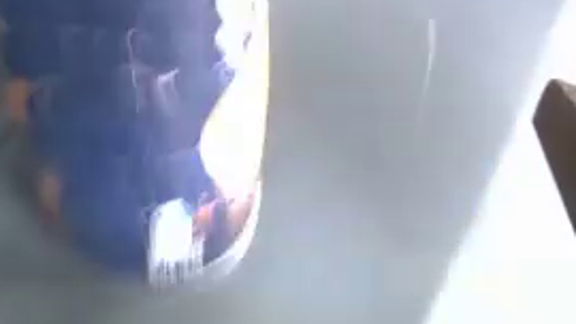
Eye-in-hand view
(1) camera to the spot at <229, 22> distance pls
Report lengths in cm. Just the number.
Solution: 12.1
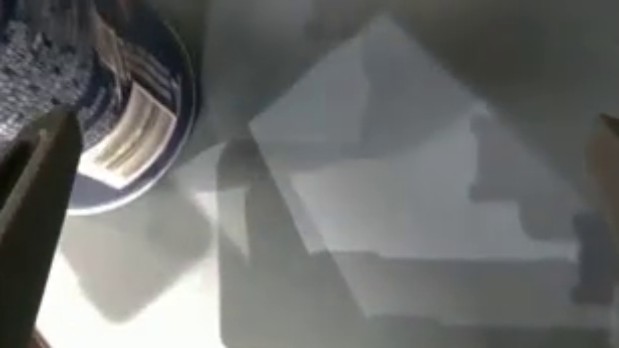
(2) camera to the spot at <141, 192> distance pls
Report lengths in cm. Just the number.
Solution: 20.0
